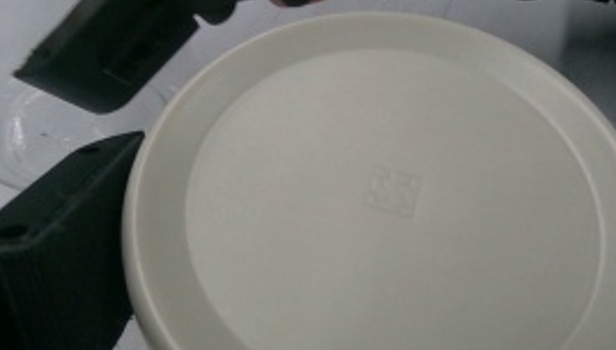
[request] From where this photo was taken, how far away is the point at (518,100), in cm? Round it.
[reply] The point at (518,100) sits about 8 centimeters away.
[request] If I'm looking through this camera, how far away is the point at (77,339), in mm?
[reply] I'd estimate 71 millimeters.
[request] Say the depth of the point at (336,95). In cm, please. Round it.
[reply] It's 9 centimeters away.
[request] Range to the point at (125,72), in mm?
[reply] The depth is 129 millimeters.
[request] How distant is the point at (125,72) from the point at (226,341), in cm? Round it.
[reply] Straight line: 9 centimeters.
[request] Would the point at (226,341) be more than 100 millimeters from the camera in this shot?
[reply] No
